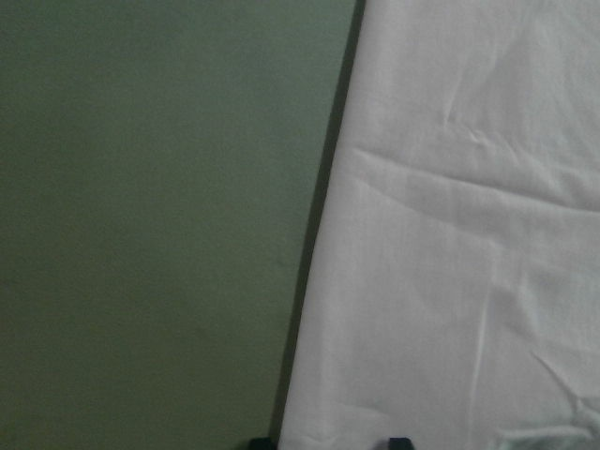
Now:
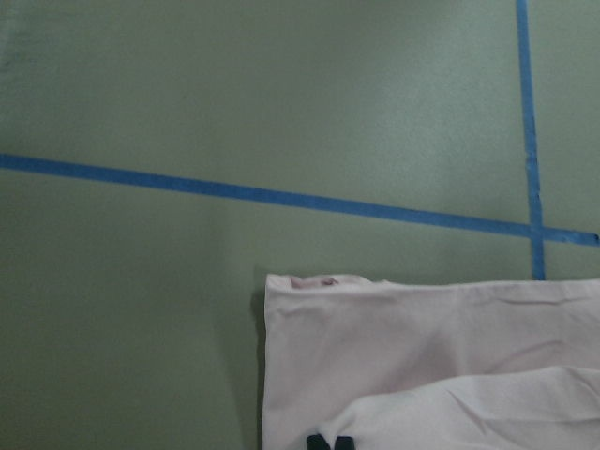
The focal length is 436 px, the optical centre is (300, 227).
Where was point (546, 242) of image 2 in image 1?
out of view
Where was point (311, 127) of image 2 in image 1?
out of view
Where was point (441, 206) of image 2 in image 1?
out of view
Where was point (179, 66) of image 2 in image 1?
out of view
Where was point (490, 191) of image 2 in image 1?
out of view
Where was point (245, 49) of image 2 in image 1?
out of view
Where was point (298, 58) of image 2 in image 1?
out of view
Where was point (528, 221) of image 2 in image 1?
out of view
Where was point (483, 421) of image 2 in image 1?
out of view
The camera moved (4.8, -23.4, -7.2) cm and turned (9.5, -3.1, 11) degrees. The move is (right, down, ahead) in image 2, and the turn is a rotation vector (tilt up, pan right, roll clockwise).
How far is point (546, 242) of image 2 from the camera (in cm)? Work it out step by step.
Match in image 1: out of view, so can't triangulate
Estimated depth ≈ 31.8 cm
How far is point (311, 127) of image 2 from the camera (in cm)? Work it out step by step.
Match in image 1: out of view, so can't triangulate
Estimated depth ≈ 32.0 cm
